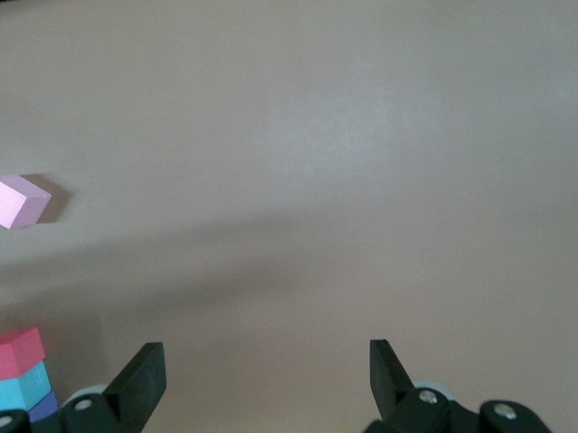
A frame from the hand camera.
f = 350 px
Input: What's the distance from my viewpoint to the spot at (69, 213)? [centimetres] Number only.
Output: 59.0
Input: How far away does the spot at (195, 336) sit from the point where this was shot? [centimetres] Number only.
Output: 61.7
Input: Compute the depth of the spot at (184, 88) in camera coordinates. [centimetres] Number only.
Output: 56.7
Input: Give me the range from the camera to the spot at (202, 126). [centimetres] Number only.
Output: 57.4
